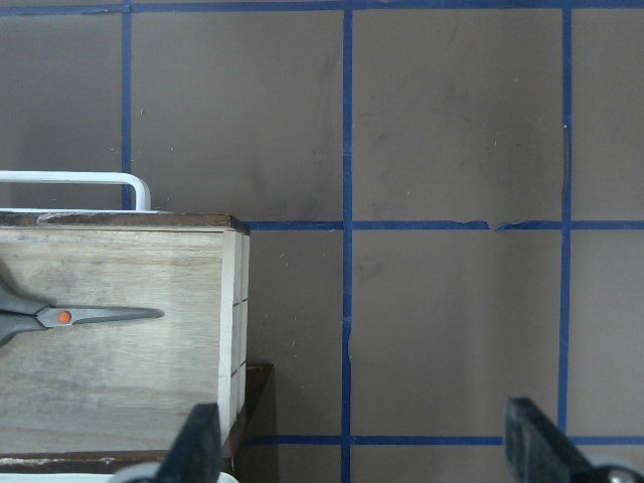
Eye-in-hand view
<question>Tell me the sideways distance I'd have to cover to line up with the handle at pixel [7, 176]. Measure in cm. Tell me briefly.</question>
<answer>About 26.9 centimetres to the left, I think.</answer>
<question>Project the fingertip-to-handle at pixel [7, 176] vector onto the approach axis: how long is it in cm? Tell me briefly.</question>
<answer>About 22.2 centimetres.</answer>
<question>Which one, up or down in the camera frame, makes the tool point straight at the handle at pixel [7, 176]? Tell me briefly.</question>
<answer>I'd say up.</answer>
